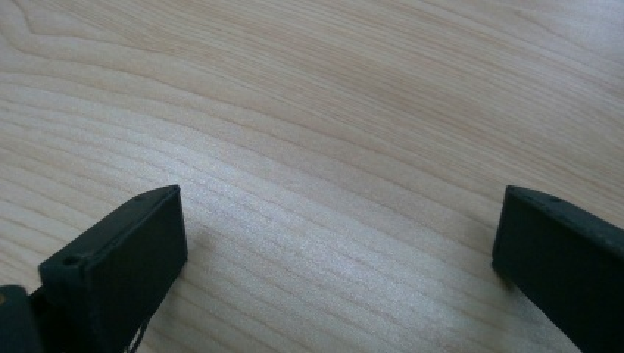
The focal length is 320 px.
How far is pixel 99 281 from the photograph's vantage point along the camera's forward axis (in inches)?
2.13

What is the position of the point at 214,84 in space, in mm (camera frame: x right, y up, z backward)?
(-39, 36, -127)

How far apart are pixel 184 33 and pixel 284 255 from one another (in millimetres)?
108

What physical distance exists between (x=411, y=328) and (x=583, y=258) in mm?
45

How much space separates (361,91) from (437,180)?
0.045m

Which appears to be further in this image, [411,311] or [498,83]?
[498,83]

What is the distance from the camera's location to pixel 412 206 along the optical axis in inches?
4.08

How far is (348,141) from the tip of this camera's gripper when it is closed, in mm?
19

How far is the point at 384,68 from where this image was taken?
0.131 m

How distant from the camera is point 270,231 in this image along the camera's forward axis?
100 mm

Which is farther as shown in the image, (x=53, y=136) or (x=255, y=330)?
(x=53, y=136)

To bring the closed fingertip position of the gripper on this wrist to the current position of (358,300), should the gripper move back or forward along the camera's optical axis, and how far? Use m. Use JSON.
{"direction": "back", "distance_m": 0.021}

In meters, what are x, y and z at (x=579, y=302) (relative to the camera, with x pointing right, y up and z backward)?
(0.053, -0.025, -0.063)

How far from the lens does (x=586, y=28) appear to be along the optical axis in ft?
0.462

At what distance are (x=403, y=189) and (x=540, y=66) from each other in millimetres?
84

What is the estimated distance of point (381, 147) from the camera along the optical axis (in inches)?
4.47

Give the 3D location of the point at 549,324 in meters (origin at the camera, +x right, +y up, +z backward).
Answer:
(0.067, -0.042, -0.089)

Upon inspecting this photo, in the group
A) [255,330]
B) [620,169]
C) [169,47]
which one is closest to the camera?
[255,330]

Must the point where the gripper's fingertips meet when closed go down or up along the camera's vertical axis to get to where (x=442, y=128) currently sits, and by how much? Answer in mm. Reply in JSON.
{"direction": "up", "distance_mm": 24}

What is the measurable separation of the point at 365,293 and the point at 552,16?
152 mm

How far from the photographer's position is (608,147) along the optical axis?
11.4cm

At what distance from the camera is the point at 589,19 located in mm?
144

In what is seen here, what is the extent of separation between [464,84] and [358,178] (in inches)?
2.42

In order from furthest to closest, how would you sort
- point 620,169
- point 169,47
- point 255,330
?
point 169,47
point 620,169
point 255,330

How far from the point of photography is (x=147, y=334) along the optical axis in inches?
3.44

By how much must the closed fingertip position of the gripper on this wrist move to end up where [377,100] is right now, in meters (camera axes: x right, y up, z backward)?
(0.017, 0.036, -0.011)
